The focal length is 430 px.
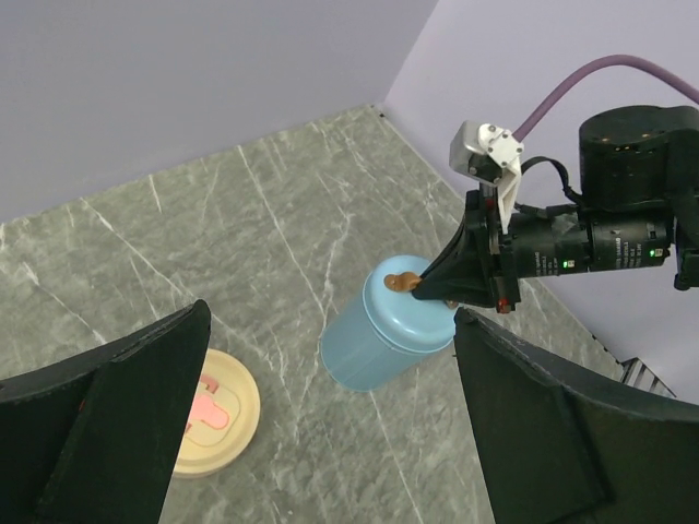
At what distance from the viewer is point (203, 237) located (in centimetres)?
57.0

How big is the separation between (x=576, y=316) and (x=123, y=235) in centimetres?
78.5

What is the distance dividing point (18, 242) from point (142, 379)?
1.628 ft

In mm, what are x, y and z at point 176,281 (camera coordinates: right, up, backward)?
(-211, -20, -525)

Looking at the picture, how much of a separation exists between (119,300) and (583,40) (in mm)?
733

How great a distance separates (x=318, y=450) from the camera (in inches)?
19.10

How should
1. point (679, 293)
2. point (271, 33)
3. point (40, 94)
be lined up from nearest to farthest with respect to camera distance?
1. point (40, 94)
2. point (271, 33)
3. point (679, 293)

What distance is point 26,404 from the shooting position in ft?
0.22

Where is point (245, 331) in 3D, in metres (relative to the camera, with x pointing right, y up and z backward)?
(-0.126, -0.082, -0.525)

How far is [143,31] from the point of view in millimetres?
431

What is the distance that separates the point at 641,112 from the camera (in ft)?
0.93

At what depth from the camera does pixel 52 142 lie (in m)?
0.46

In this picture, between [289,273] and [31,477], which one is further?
[289,273]

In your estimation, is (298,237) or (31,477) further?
(298,237)

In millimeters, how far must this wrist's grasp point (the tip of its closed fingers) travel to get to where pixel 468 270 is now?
253

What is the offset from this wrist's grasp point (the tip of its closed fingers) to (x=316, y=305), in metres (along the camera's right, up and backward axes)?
(-0.037, -0.037, -0.434)

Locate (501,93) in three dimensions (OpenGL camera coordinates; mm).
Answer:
(269, 300, -743)

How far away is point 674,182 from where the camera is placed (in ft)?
0.91

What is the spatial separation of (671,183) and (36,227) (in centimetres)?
61.4

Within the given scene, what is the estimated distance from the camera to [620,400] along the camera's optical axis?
0.07 m

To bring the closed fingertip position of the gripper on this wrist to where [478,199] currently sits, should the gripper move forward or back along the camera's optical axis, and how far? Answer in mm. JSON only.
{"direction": "forward", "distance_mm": 205}

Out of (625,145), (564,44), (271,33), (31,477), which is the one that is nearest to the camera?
(31,477)

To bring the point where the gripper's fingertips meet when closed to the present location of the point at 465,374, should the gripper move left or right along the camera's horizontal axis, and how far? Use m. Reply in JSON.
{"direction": "right", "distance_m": 0.043}

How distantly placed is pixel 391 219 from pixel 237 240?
269 mm

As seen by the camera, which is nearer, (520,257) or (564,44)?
(520,257)

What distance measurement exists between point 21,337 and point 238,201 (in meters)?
0.31

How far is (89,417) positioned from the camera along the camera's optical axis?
8.1 cm
